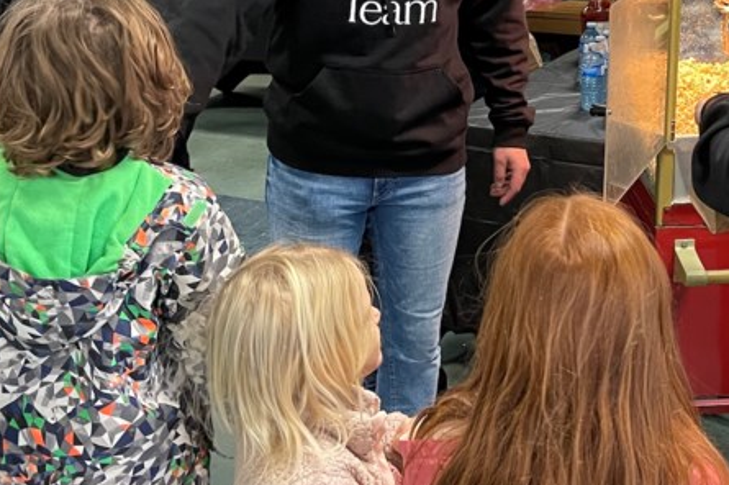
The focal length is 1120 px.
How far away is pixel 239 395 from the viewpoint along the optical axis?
1.46 metres

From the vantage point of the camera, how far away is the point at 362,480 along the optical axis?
1471 mm

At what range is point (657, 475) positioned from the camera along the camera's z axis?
1.16m

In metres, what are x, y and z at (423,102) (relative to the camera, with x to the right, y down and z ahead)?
(0.11, -0.27, 2.14)

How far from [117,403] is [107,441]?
2.1 inches

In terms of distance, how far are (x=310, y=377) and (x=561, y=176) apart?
1.62 metres

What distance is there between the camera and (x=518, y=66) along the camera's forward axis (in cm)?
237

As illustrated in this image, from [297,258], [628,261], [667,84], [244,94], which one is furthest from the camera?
[244,94]

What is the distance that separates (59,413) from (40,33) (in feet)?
1.66

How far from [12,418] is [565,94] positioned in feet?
6.62

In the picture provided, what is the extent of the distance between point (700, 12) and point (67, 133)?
129 cm

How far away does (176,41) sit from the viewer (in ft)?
6.58

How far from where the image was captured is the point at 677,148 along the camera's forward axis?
2.12 meters

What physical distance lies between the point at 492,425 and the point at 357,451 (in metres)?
0.34

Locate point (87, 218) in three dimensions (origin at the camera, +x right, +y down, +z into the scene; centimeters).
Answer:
(-35, -3, 148)

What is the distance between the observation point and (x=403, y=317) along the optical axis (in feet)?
7.70

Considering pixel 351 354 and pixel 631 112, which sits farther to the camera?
pixel 631 112

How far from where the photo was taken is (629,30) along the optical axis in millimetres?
2226

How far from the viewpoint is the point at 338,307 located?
1453mm

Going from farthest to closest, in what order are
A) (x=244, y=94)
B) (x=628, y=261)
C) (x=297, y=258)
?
(x=244, y=94)
(x=297, y=258)
(x=628, y=261)

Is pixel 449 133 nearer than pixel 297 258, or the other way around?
pixel 297 258

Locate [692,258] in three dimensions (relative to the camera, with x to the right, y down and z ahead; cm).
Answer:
(65, 3, 218)

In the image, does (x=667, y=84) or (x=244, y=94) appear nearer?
(x=667, y=84)
